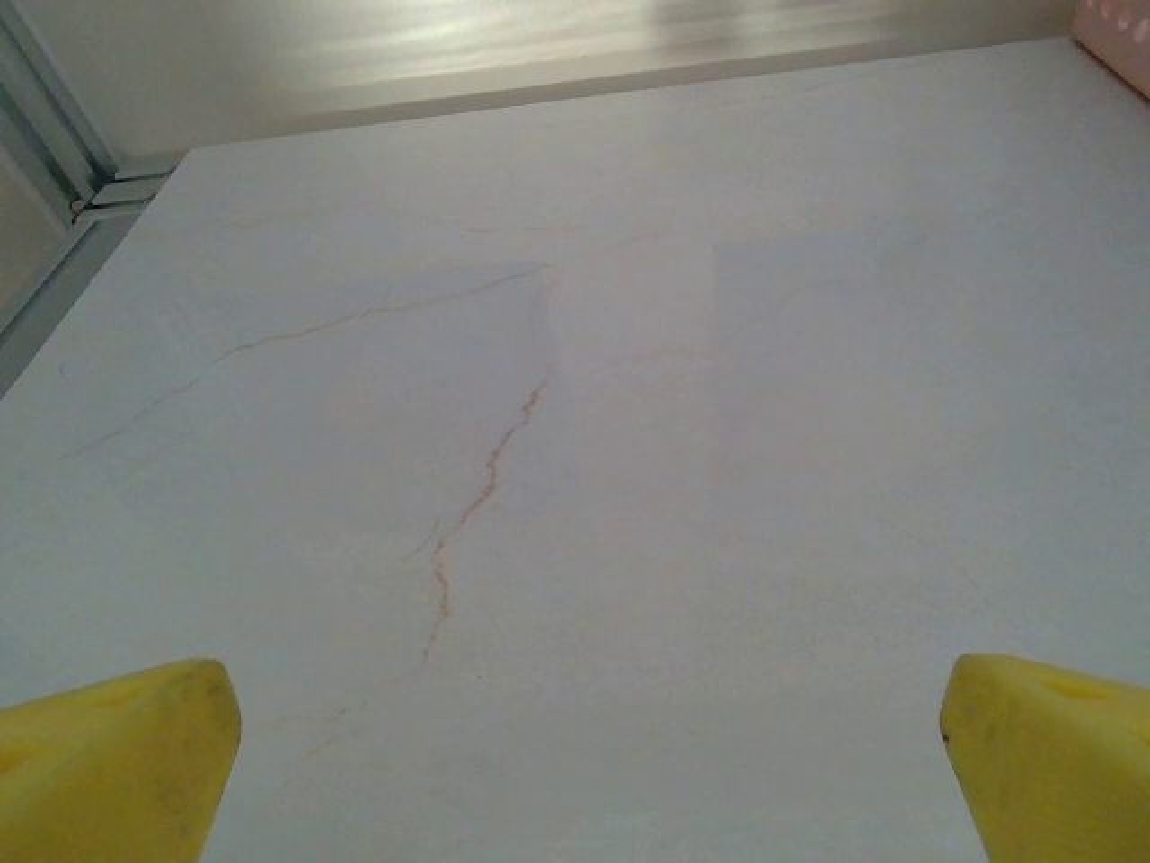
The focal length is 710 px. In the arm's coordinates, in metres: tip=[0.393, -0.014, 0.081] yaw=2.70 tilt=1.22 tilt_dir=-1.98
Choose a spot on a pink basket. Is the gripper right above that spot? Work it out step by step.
Pink basket: pixel (1120, 44)
Going straight down, the gripper lands at: (621, 836)
Error right in the picture: about 0.234 m
Error up in the picture: about 0.296 m
Picture right, in the arm's axes = (cos(yaw), sin(yaw)) = (cos(2.70), sin(2.70)) = (-0.904, 0.427)
Picture up, in the arm's axes = (-sin(yaw), cos(yaw)) = (-0.427, -0.904)
Move = error right * picture right + error up * picture up = 0.234 * (-0.904, 0.427) + 0.296 * (-0.427, -0.904) = (-0.338, -0.168) m
Target = tip + move = (0.393, -0.014) + (-0.338, -0.168) = (0.055, -0.182) m
Distance to move = sqrt((-0.338)^2 + (-0.168)^2) = 0.377 m
Lined up (within 0.02 m)? 0.377 >= 0.02, so no
